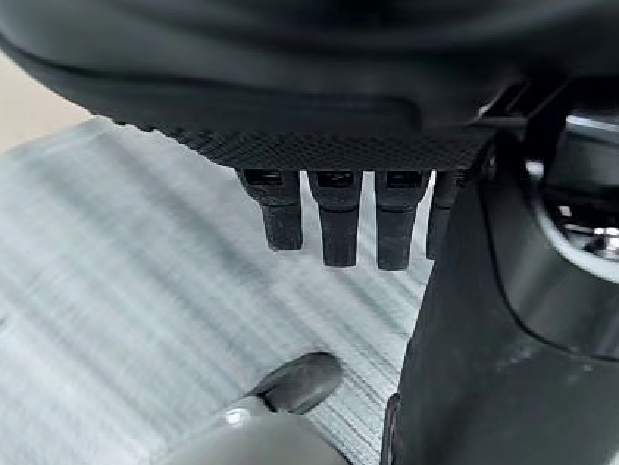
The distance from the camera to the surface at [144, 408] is 0.545 metres.
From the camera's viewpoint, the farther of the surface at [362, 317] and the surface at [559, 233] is the surface at [362, 317].
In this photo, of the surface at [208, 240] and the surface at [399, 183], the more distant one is the surface at [208, 240].
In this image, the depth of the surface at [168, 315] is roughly 0.561 metres.
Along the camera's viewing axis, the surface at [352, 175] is 0.122 metres out.
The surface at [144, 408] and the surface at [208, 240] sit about 0.206 metres from each other.
